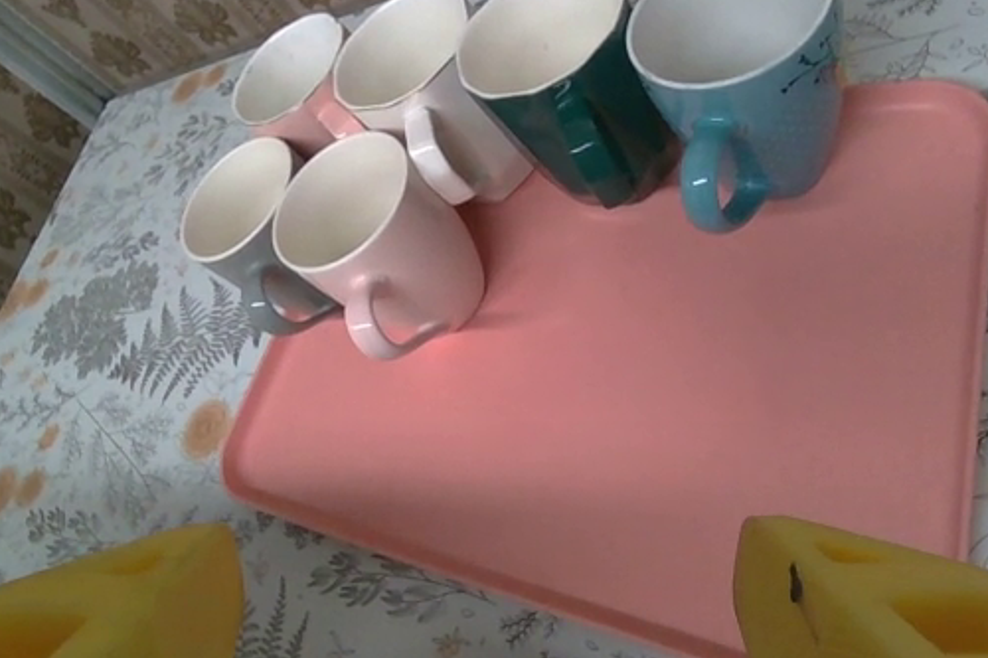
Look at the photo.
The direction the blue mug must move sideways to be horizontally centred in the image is left.
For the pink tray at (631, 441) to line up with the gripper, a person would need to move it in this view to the left.
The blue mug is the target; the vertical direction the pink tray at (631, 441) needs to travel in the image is up.
